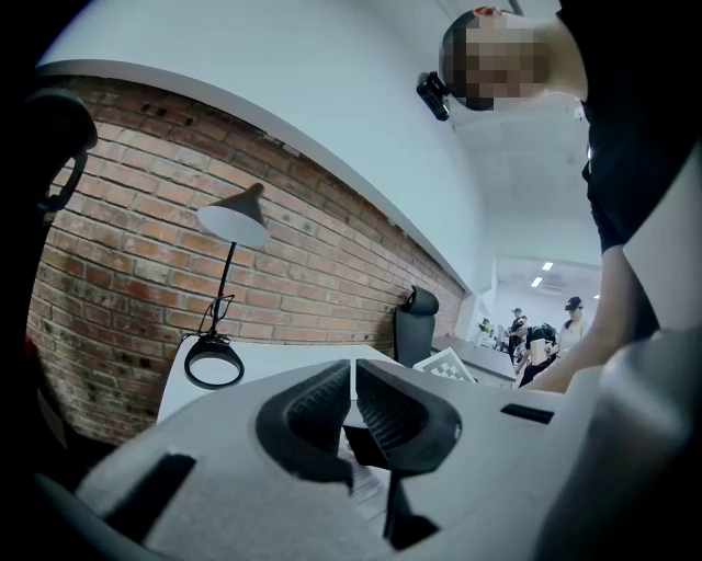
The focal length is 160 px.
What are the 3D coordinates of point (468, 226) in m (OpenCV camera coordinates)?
(1.297, -0.593, 1.556)

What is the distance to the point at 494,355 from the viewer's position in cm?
137.2

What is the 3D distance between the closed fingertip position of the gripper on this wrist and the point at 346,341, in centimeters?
74.2

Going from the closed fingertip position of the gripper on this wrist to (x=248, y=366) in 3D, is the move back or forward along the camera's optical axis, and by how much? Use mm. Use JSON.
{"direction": "forward", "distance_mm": 268}

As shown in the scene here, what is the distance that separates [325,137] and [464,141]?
2096mm

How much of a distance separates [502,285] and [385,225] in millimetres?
6455

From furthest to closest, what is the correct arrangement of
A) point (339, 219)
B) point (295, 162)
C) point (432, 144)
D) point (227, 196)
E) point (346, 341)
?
point (432, 144) → point (346, 341) → point (339, 219) → point (295, 162) → point (227, 196)

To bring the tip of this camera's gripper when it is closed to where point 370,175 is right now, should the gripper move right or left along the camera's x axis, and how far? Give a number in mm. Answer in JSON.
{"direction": "right", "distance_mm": 66}

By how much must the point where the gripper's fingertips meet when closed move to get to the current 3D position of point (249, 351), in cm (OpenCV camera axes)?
(-32.9, 17.3, 34.4)

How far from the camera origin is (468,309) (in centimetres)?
217.4

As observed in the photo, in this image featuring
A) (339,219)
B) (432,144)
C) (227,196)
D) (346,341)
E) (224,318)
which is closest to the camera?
(227,196)

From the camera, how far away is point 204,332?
37.7 centimetres

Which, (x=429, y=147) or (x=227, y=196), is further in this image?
(x=429, y=147)

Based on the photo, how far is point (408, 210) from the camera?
2.501ft

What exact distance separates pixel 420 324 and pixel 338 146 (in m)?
1.082

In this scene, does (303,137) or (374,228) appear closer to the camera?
(303,137)

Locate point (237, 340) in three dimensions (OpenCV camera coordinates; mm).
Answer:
(-387, 206, 482)

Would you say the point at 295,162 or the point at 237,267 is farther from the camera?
the point at 295,162

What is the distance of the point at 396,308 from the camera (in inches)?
36.34

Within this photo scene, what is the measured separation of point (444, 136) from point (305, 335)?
177.2 centimetres

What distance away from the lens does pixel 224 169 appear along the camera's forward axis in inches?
15.04

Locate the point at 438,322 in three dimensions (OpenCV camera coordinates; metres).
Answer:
(0.941, 0.464, 1.642)

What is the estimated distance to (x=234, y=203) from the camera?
22.2 cm

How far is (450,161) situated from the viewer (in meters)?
1.094

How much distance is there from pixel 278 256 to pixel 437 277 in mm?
1380

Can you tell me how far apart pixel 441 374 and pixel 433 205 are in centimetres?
106.1

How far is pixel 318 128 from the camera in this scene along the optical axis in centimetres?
41.3
